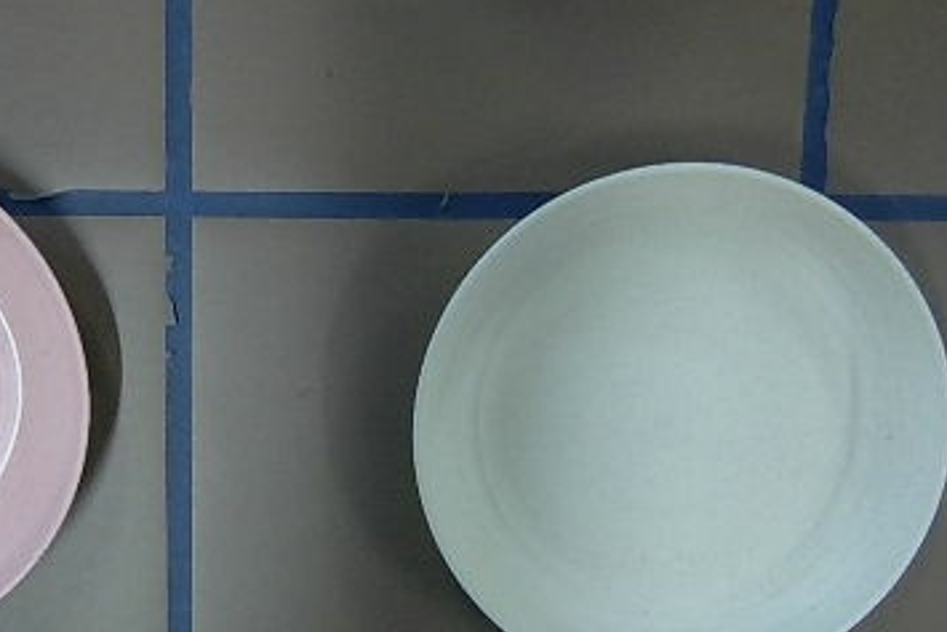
In the robot's view, is the cream-white plate seen at (681, 428) narrower than 0.1 m?
[a] Yes
[b] No
Answer: b
Horizontally speaking, does the cream-white plate seen at (681, 428) need to move left or right to be in the middle of the image?
[a] left
[b] right
Answer: a
